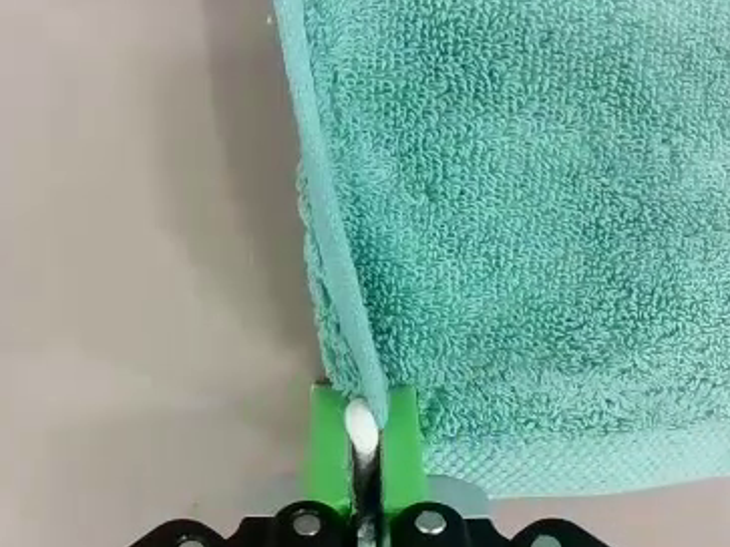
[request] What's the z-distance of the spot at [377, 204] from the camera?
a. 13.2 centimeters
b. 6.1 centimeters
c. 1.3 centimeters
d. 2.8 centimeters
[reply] a. 13.2 centimeters
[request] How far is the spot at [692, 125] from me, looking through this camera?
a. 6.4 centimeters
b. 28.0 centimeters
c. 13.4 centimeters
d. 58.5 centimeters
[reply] c. 13.4 centimeters
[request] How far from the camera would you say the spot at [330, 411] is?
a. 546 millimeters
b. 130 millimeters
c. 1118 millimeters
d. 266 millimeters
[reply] b. 130 millimeters
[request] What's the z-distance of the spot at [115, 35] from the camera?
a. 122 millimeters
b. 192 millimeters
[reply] a. 122 millimeters
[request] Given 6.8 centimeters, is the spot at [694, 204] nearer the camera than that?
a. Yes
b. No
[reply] b. No
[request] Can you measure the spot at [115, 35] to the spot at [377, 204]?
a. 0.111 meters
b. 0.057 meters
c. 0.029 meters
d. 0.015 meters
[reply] b. 0.057 meters
